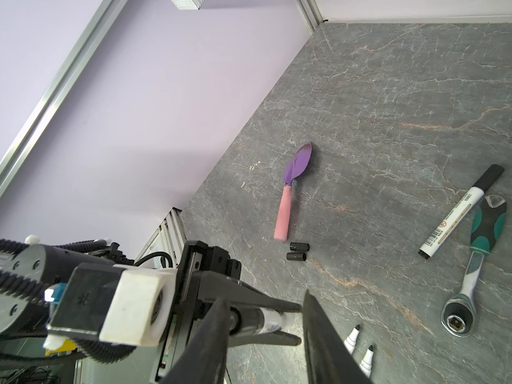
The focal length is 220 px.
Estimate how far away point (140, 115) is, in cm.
54.7
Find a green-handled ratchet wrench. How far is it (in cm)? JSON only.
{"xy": [489, 221], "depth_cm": 24.2}
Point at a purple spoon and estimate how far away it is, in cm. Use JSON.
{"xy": [297, 165], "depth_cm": 44.2}
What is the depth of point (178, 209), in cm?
72.6
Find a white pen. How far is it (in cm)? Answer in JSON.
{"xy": [356, 330], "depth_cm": 28.7}
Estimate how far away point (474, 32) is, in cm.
34.8
